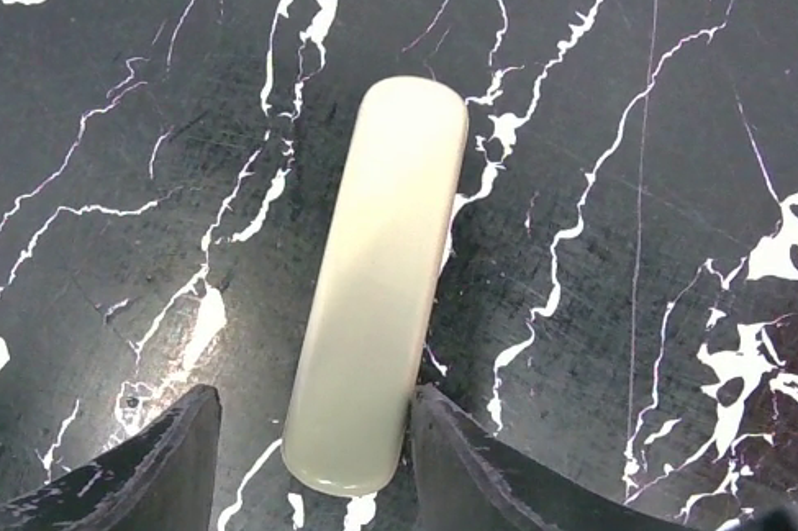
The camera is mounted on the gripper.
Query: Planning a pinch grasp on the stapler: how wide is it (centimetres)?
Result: ~2.8 cm
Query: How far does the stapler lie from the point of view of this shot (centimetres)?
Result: ~15.1 cm
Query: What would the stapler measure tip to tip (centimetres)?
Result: ~10.1 cm
